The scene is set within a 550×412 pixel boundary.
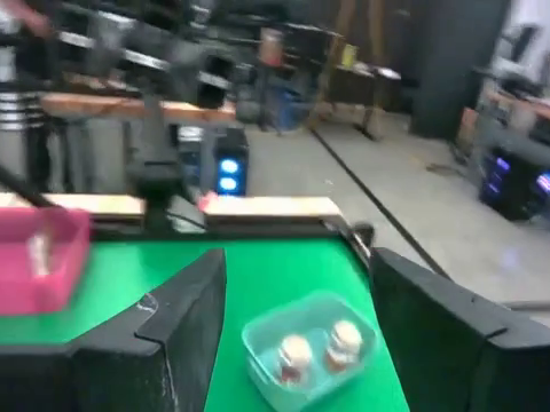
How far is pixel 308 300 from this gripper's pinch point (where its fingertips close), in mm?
410

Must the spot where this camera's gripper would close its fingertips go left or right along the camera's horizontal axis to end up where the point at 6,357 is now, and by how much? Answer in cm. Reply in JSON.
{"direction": "left", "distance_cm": 3.4}

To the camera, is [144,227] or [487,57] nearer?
[144,227]

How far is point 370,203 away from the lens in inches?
117.90

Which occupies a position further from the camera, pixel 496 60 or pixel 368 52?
pixel 368 52

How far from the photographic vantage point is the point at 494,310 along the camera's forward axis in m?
0.07

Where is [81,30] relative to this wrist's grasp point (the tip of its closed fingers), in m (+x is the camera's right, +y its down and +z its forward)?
(-0.207, -0.198, 0.266)

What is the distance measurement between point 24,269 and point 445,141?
15.957ft

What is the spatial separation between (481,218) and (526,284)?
2.943 feet

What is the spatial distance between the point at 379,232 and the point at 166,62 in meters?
2.37

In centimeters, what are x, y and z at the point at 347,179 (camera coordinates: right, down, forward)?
(66.2, -24.5, 341.0)

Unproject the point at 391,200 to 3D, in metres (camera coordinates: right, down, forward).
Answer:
(0.960, -0.043, 3.093)

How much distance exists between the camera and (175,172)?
2.126 ft

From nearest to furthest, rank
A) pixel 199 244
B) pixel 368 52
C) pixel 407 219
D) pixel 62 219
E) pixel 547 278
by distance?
pixel 62 219 → pixel 199 244 → pixel 547 278 → pixel 407 219 → pixel 368 52

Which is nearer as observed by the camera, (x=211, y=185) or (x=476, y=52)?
(x=211, y=185)

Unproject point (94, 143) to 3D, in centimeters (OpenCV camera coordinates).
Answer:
(-81.3, -28.1, 166.3)

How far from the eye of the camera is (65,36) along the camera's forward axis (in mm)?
369

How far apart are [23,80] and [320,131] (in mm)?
3726

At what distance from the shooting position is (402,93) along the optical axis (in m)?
4.69

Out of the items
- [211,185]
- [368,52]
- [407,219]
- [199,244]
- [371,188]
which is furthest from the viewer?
[368,52]

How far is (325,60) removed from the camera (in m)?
4.49

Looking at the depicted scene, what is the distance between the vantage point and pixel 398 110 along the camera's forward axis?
189.17 inches

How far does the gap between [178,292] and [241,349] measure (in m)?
0.45

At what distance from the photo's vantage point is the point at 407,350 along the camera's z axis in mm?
86

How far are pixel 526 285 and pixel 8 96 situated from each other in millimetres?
2851

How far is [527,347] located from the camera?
0.06 m

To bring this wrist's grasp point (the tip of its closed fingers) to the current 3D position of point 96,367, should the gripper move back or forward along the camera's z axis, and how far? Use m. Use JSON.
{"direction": "back", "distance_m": 0.072}
